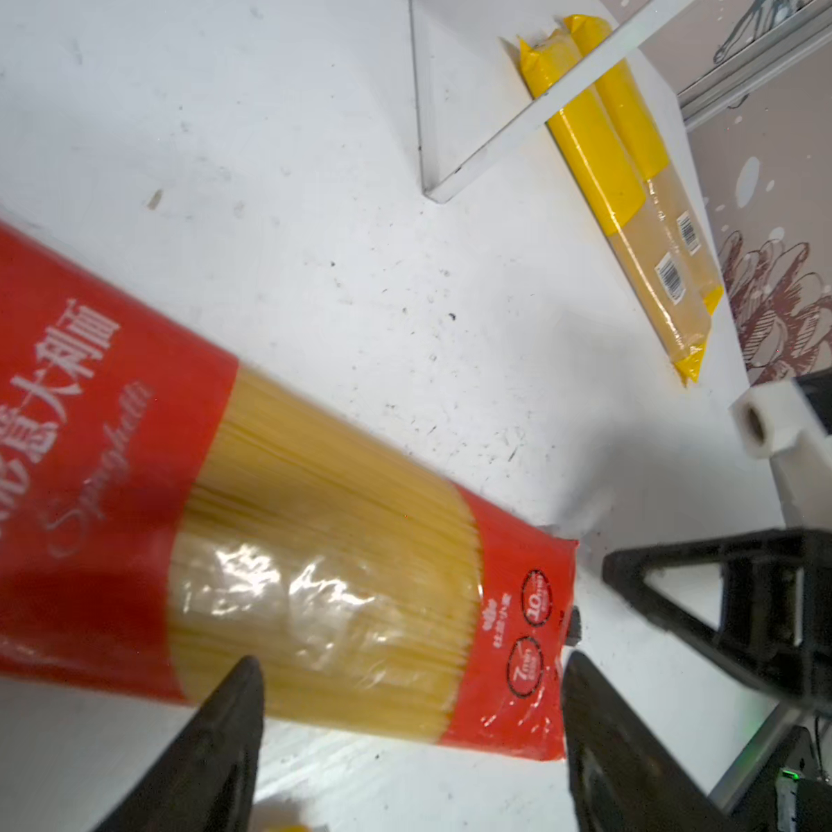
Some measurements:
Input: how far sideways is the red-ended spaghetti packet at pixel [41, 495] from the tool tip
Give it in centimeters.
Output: 7.8 to the left
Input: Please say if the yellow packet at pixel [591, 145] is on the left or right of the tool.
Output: right
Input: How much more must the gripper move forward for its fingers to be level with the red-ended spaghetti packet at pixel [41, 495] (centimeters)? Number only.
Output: 2.1
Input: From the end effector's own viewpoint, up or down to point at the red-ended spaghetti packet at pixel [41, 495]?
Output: up
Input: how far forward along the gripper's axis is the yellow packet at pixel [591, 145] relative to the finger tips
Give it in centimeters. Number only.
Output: 35.2
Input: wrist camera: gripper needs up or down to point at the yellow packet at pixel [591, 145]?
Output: up
